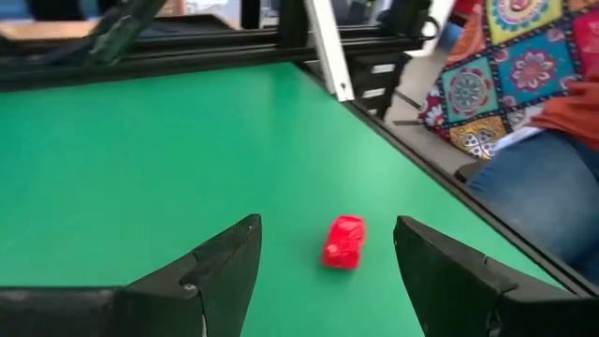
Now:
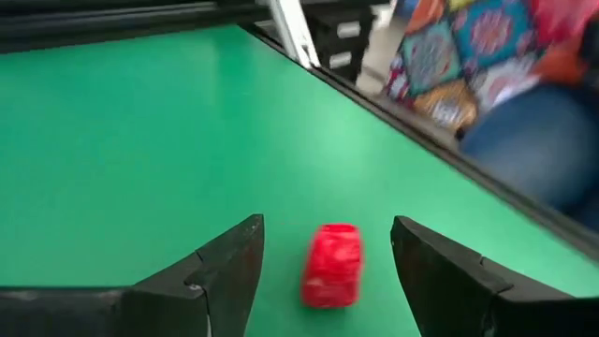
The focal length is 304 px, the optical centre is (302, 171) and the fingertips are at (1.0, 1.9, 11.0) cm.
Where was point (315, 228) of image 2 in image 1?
[332, 217]
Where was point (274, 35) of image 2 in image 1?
[319, 72]
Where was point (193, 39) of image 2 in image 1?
[251, 74]
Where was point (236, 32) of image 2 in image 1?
[288, 68]
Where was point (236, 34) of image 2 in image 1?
[288, 70]
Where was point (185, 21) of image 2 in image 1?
[249, 58]
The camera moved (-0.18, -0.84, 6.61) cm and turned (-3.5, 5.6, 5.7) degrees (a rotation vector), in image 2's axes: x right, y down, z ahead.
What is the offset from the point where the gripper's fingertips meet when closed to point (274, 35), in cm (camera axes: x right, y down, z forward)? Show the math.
Match in image 1: (319, 72)
Lens distortion: small, but the parallax is too slight for a reliable depth
Depth by eye ~ 30.7 cm
Right of the camera ~ -2.8 cm
Down from the camera ~ -13.9 cm
From the fingertips = (right, down, depth) - fingertips = (-2.8, -13.9, 30.7) - (1.0, 1.9, 11.0) = (-3.8, -15.8, 19.7) cm
Between the fingers? no
